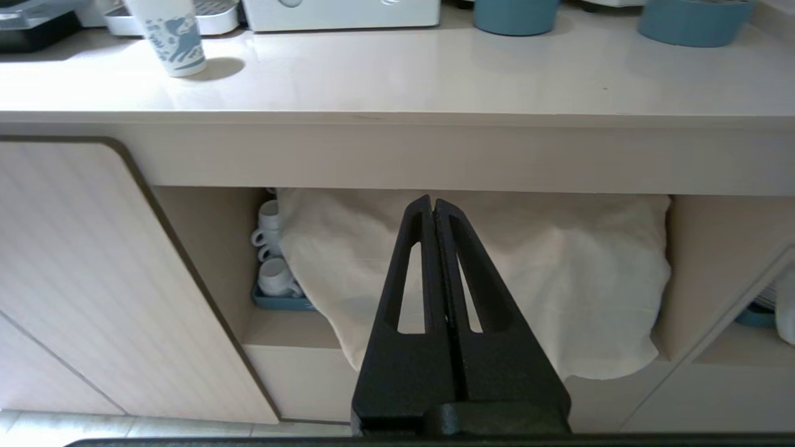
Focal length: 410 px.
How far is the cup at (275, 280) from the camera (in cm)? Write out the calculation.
True span ≈ 8.2 cm
Endpoints: (264, 261), (284, 295)
Apparent span = √((284 - 264)² + (295 - 261)²) = 39 px
Depth = focal length · true span / apparent span = 410 · 8.2 / 39 = 86.2 cm
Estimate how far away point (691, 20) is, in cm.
52.0
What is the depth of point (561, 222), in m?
0.697
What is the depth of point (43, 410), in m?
1.122
